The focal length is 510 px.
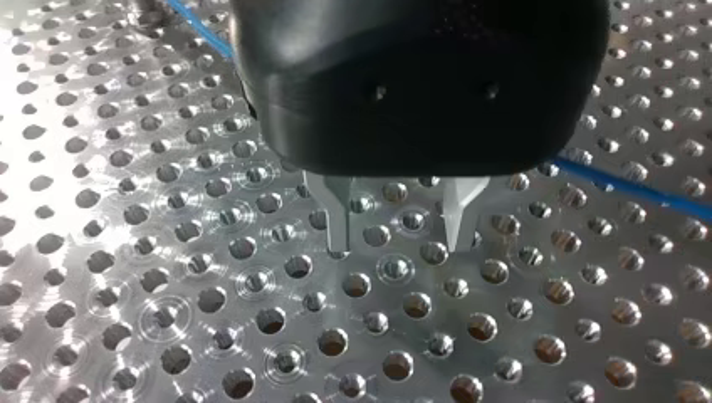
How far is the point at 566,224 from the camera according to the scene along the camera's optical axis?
0.176 meters

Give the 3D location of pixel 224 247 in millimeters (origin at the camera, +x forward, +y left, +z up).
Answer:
(170, 46, -10)

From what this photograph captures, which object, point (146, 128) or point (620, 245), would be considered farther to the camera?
point (146, 128)

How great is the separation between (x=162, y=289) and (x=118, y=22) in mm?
148

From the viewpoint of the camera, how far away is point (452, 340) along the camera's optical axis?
0.152 metres

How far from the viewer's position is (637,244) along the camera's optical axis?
17.2 centimetres

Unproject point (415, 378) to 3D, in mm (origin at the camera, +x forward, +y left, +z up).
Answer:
(146, -15, -46)

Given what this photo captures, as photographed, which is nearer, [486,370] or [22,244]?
[486,370]

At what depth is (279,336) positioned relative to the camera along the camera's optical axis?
15.2cm

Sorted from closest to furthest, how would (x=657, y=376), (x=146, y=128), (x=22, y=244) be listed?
1. (x=657, y=376)
2. (x=22, y=244)
3. (x=146, y=128)

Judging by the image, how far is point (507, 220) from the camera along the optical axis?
17.7cm

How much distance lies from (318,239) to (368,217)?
0.019 meters

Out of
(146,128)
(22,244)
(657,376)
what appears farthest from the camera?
(146,128)

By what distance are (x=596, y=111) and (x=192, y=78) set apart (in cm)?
16.9

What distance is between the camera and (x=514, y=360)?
0.149 m

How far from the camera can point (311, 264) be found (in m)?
0.167

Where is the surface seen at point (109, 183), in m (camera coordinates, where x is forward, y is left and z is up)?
(0.186, 0.091, 0.012)

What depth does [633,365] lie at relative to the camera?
14.8 cm

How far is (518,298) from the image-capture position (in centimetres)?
16.0

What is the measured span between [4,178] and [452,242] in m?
0.163

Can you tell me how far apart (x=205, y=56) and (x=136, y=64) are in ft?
0.097

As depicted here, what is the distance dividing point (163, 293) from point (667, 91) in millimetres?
215

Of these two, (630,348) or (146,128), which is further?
(146,128)
